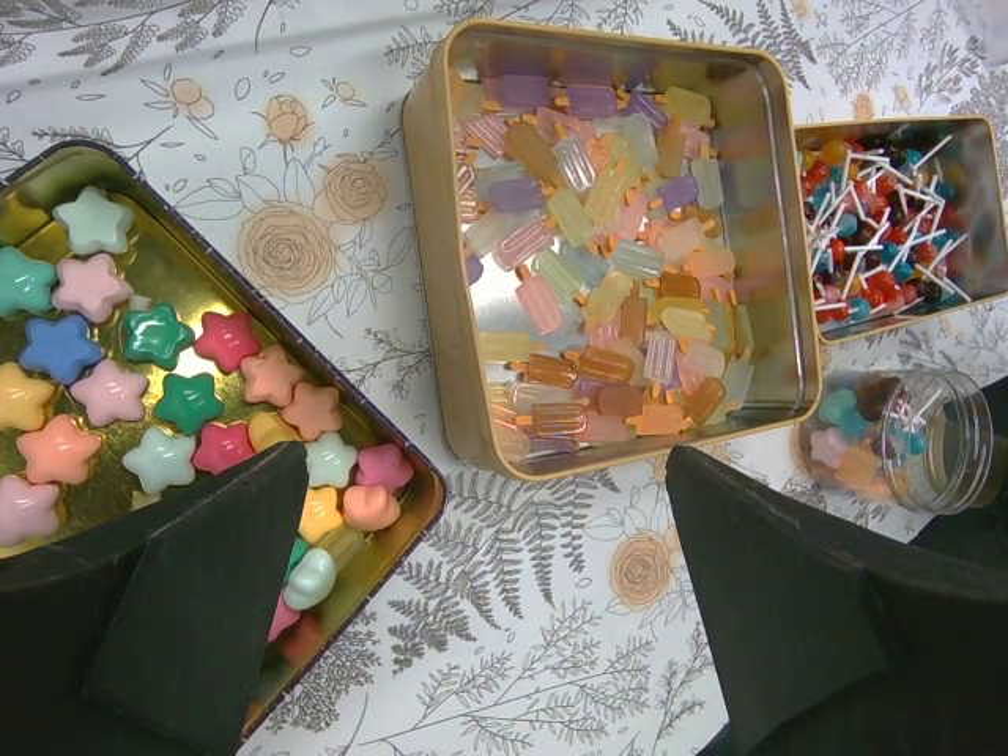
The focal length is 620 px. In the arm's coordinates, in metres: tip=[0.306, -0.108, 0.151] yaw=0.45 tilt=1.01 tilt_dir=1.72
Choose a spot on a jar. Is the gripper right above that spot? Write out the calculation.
Jar: at (898, 437)
Spot straight below the gripper: (373, 443)
Gap right in the picture ≈ 0.286 m
Gap up in the picture ≈ 0.002 m
Picture right, in the arm's axes = (cos(yaw), sin(yaw)) = (cos(0.45), sin(0.45)) = (0.900, 0.435)
Picture up, in the arm's axes = (-sin(yaw), cos(yaw)) = (-0.435, 0.900)
Move = gap right · picture right + gap up · picture up = 0.286 · (0.900, 0.435) + 0.002 · (-0.435, 0.900) = (0.257, 0.126) m
Goal = tip + move = (0.306, -0.108) + (0.257, 0.126) = (0.563, 0.018) m
Distance to move = √(0.257² + 0.126²) = 0.286 m
Lined up (within 0.02 m)? 0.286 ≥ 0.02, so no
